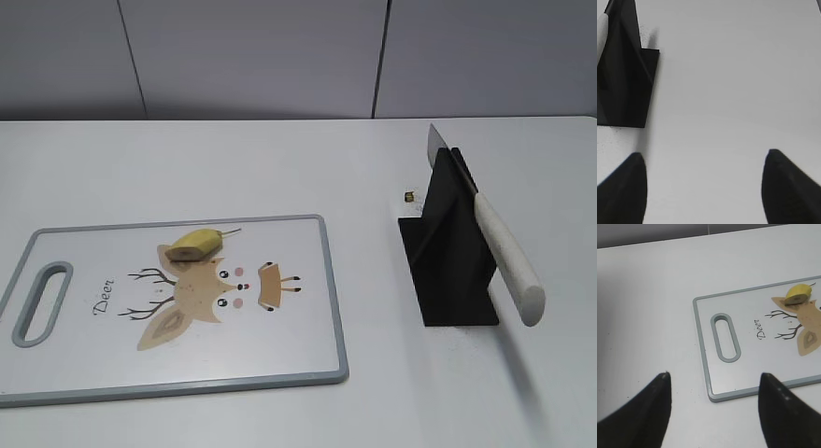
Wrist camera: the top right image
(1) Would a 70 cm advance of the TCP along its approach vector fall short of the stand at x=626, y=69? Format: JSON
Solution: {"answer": false}
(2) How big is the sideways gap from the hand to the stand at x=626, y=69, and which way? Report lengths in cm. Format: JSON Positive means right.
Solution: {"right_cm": -10.2}
